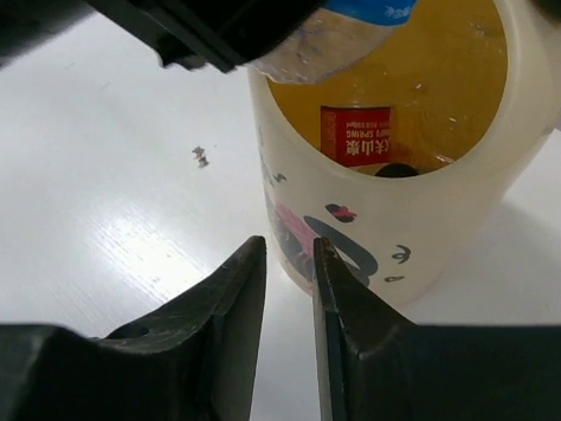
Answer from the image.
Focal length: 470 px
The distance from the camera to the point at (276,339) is 46.2 cm.
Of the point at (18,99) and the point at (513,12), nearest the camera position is the point at (513,12).
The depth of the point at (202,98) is 59.3 cm.
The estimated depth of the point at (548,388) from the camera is 3.0 cm.
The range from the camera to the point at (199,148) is 56.2 cm.
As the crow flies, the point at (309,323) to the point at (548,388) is 44.9 cm.
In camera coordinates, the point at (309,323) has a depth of 46.7 cm.
